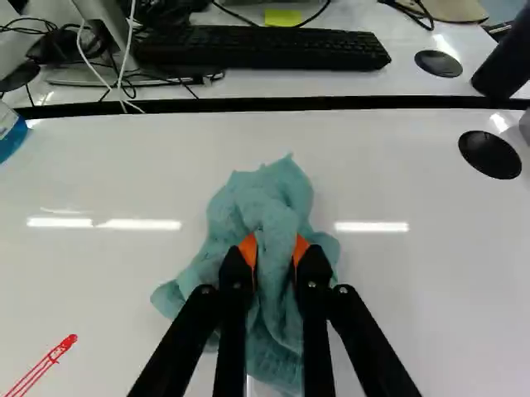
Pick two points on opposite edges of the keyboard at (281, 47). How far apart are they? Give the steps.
Real size ≈ 42.4 cm
Edge pixels: (138, 45), (385, 50)
Size in the image = √((385 - 138)² + (50 - 45)²) = 247 px
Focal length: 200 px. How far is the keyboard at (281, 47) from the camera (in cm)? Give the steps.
Distance = focal length · real size / size in the image = 200 · 42.4 / 247 = 34.3 cm
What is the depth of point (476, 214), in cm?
23.0
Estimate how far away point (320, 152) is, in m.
0.28
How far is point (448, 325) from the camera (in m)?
0.18
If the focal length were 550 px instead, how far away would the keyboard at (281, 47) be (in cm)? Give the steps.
Distance = focal length · real size / size in the image = 550 · 42.4 / 247 = 94.4 cm
